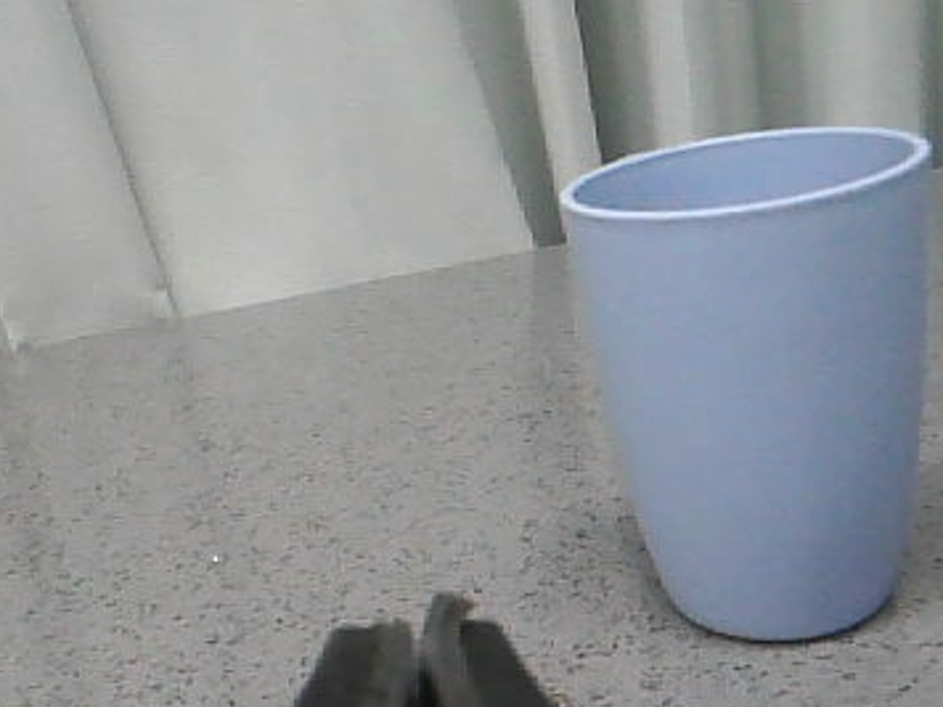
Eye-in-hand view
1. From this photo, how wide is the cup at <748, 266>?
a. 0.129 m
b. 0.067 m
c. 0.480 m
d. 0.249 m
b
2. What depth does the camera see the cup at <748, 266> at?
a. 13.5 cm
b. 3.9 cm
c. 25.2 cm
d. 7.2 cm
c
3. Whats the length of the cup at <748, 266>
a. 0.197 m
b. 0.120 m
b
